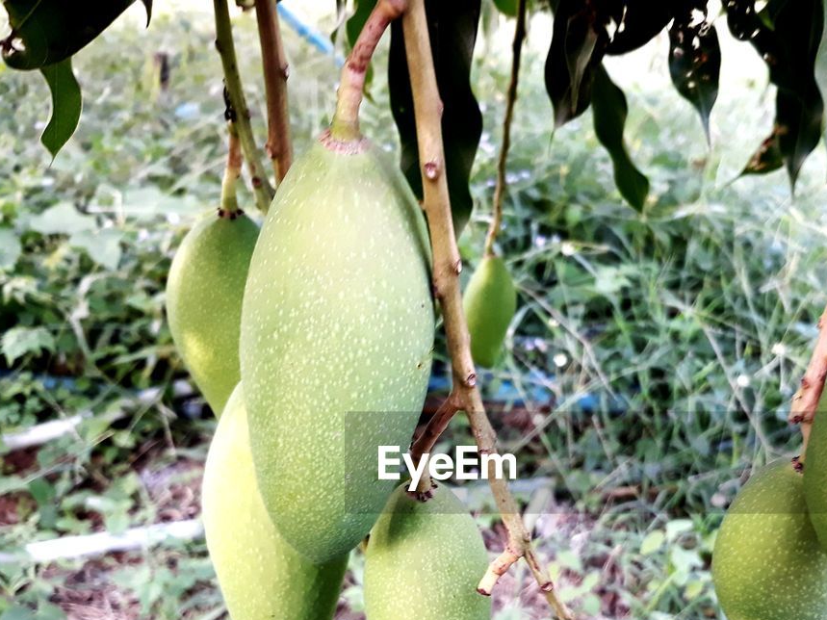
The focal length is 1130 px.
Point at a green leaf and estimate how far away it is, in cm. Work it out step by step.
Position in the image: (614, 139)
Edges: (596, 68), (638, 211)
Apparent size = √((638 - 596)² + (211 - 68)²) = 149 px
Real size ≈ 6.8 cm
Distance = focal length × real size / apparent size = 1130 × 6.8 / 149 = 51.6 cm
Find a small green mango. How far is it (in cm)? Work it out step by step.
Position in the image: (335, 343)
Edges: (317, 561), (349, 143)
Apparent size = √((349 - 317)² + (561 - 143)²) = 419 px
Real size ≈ 11.5 cm
Distance = focal length × real size / apparent size = 1130 × 11.5 / 419 = 31.0 cm
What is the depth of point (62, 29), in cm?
33.0
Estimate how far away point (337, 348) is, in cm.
30.4
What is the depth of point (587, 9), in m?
0.41
